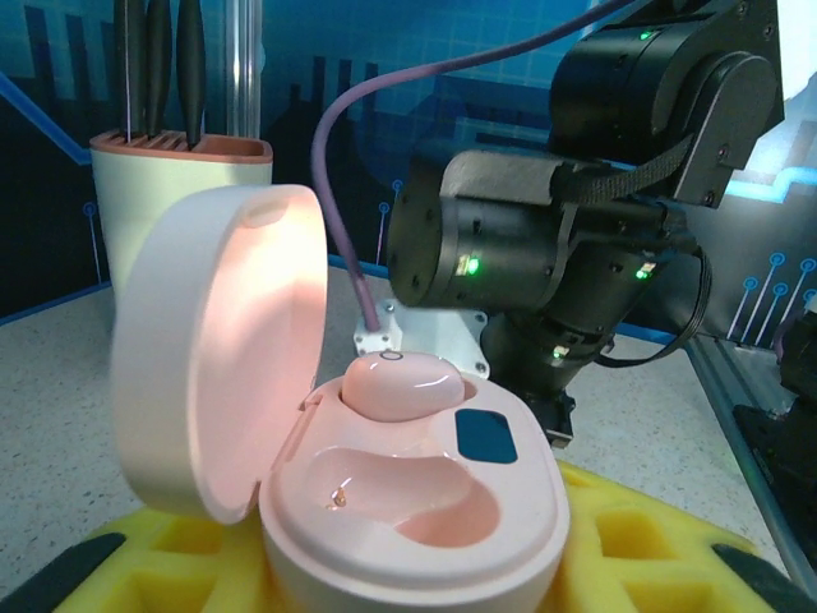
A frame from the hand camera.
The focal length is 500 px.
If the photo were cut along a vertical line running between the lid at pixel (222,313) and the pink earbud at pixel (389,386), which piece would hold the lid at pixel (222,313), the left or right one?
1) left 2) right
1) left
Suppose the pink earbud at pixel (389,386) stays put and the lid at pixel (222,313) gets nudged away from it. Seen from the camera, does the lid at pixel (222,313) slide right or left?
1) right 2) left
2) left
